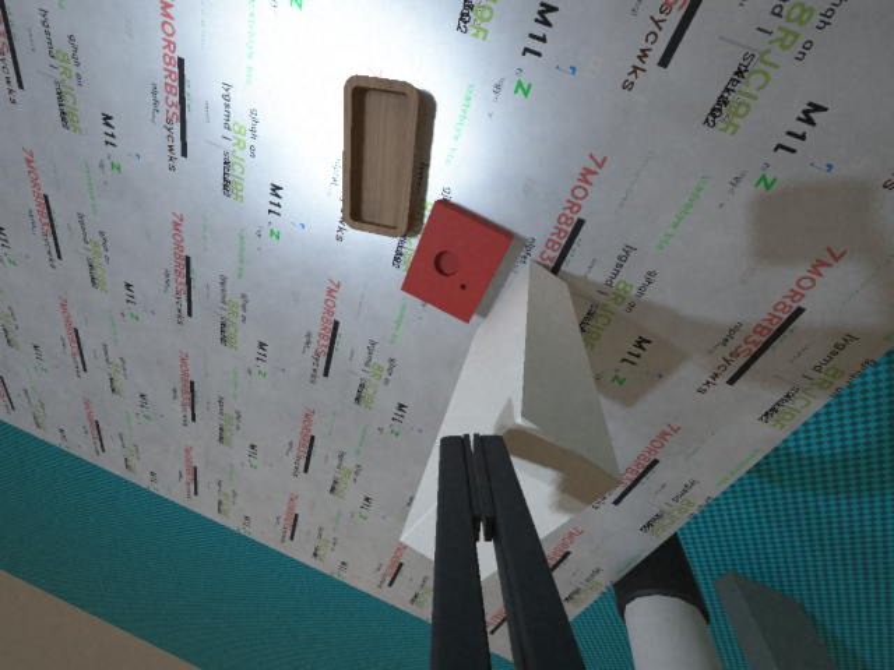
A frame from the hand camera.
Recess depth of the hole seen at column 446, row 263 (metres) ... 0.007 m
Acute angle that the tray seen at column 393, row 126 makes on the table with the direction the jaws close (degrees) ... 82 deg
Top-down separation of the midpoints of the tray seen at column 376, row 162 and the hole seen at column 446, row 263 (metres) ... 0.086 m
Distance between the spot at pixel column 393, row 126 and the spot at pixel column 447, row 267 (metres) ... 0.106 m
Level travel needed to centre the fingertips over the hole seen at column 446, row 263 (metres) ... 0.049 m
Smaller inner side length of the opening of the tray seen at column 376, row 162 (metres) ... 0.041 m
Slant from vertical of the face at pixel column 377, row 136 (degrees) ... 90 deg
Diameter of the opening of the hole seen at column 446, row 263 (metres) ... 0.020 m
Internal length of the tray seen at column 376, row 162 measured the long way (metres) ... 0.088 m
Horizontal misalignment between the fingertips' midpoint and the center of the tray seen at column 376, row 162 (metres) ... 0.124 m
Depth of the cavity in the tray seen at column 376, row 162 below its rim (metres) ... 0.011 m
